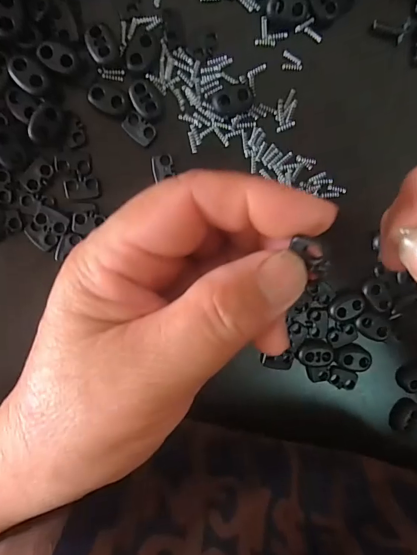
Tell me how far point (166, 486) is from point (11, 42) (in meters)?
0.22

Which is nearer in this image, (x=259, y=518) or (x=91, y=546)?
(x=91, y=546)

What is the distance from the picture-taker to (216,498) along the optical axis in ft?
0.57

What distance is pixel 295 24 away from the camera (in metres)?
0.21

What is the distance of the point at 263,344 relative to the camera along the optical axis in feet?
0.44

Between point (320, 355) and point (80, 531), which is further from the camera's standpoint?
point (320, 355)

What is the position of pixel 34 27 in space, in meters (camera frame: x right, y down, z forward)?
(-0.086, -0.123, 0.192)

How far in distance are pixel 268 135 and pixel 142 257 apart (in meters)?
0.14

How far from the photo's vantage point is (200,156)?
21.6 centimetres

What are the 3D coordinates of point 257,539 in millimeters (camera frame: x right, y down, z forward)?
(22, 119, 177)

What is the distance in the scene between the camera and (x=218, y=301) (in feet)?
0.36

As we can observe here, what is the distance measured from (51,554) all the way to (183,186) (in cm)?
14.2

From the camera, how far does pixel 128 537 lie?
150 millimetres

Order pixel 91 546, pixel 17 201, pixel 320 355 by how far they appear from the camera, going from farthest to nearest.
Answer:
1. pixel 320 355
2. pixel 17 201
3. pixel 91 546

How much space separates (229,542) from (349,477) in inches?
3.60

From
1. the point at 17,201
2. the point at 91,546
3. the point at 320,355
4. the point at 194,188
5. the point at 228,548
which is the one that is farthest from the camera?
the point at 320,355

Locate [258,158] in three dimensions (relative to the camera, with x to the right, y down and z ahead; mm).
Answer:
(28, -67, 219)

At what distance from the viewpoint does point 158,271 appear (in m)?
0.12

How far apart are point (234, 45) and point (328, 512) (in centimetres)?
25.2

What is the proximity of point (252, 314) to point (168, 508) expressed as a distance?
0.11 meters

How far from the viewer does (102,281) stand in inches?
4.50

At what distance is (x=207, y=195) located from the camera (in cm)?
11.1

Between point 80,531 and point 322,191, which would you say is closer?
point 80,531
